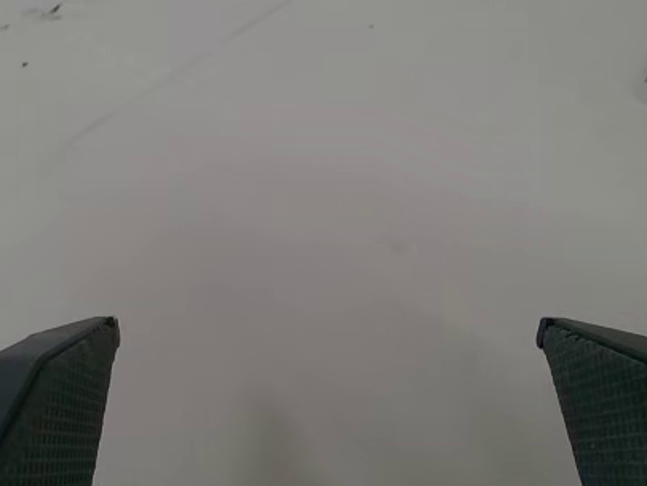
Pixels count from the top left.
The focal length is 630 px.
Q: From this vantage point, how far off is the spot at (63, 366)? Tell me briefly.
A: Around 7.5 cm.
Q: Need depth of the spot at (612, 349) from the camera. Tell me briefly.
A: About 8.4 cm from the camera.
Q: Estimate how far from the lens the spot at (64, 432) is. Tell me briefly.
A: Maybe 7.4 cm.
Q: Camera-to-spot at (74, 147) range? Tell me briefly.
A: 30.5 cm or so.
